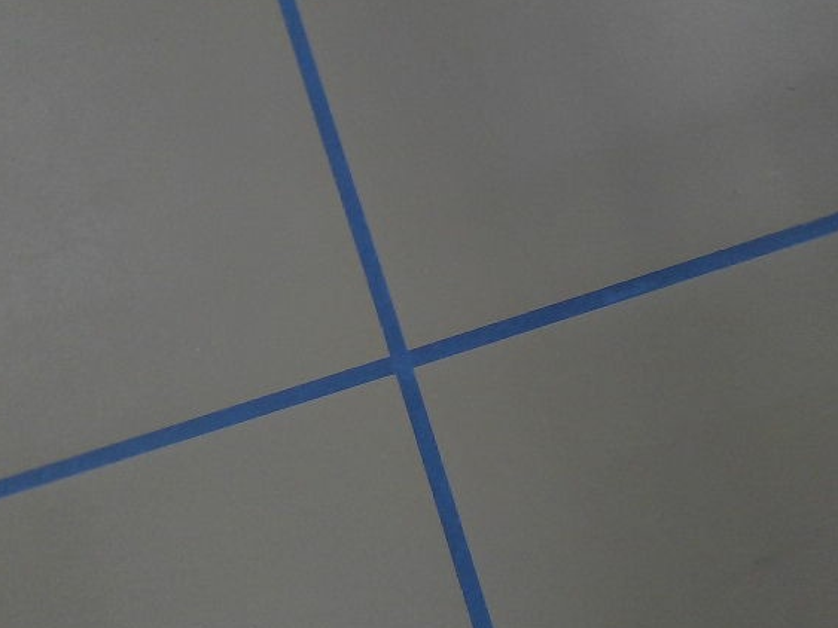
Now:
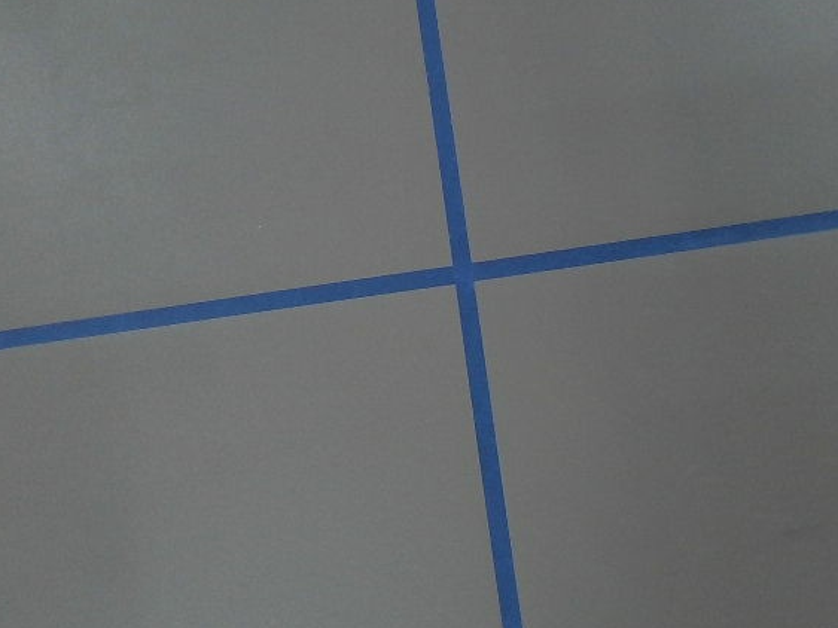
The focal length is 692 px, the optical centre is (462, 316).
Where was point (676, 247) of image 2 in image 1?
[598, 303]
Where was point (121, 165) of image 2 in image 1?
[54, 313]
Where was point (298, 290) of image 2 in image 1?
[244, 406]
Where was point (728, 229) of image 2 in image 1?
[643, 278]
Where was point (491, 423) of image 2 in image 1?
[452, 503]
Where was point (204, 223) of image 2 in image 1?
[143, 356]
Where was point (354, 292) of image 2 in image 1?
[299, 398]
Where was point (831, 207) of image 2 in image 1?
[734, 242]
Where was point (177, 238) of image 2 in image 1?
[119, 375]
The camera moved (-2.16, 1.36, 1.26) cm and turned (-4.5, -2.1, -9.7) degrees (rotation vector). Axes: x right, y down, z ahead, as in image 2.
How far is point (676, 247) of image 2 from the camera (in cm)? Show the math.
Match in image 1: (598, 303)
Lens distortion: small
Corrected for the turn = (598, 303) rotated by (4.5, 2.1, 9.7) degrees = (630, 274)
Parallax in x = 630 - 676 = -46 px
Pixels from centre = 630 - 462 = 168 px
Depth = (focal length * move right - pixels from centre * move ahead) / parallax = (692 * (-2.16) - 168 * 1.26) / (-46) = (-1494.72 - 211.68) / (-46) = -1706.4 / (-46) = 37.1 cm
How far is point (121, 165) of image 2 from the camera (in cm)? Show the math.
Match in image 1: (54, 313)
Lens distortion: small
Corrected for the turn = (54, 313) rotated by (4.5, 2.1, 9.7) degrees = (95, 194)
Parallax in y = 194 - 165 = 29 px
Pixels from centre = 194 - 316 = -122 px
Depth = (focal length * move down - pixels from centre * move ahead) / parallax = (692 * 1.36 - (-122) * 1.26) / 29 = (941.12 - (-153.72)) / 29 = 1094.84 / 29 = 37.8 cm
